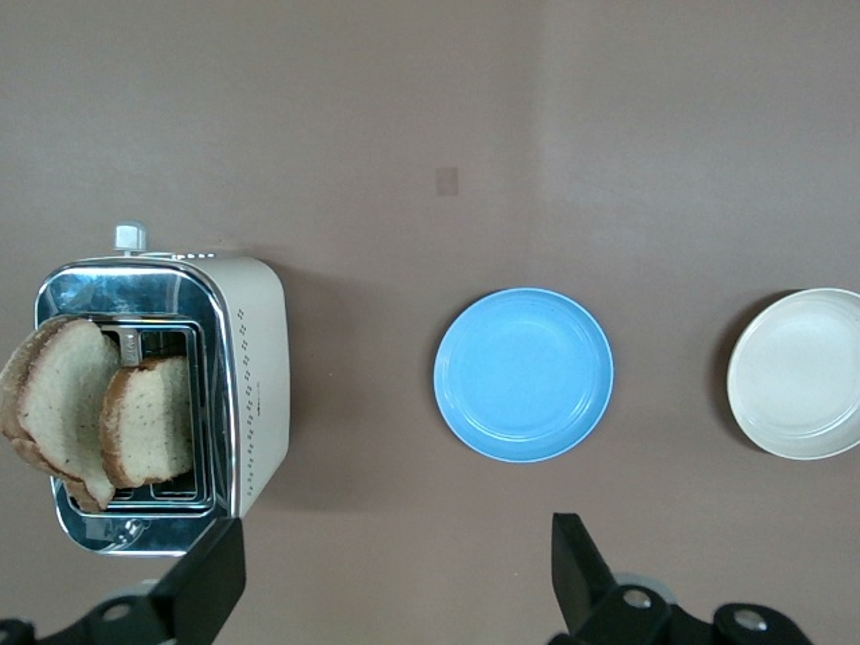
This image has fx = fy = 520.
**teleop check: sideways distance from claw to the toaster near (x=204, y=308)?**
Approximately 16.7cm left.

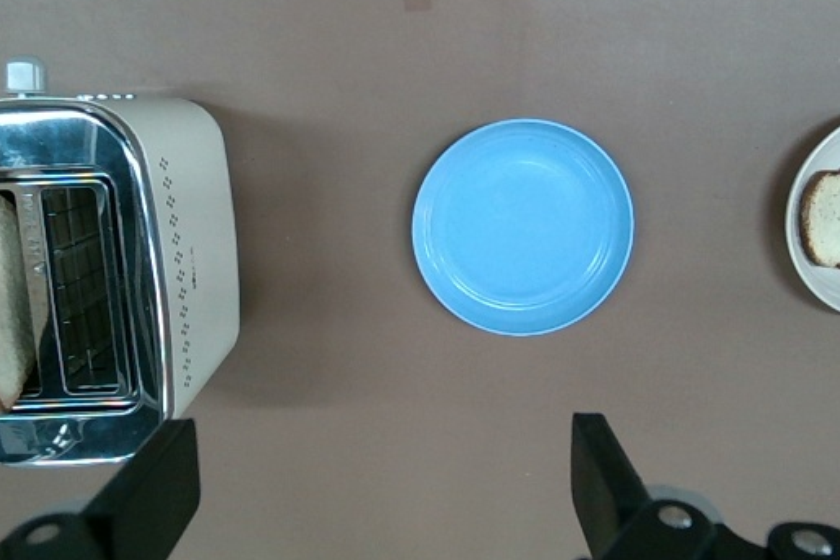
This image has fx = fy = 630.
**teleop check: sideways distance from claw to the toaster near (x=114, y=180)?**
Approximately 18.8cm left.

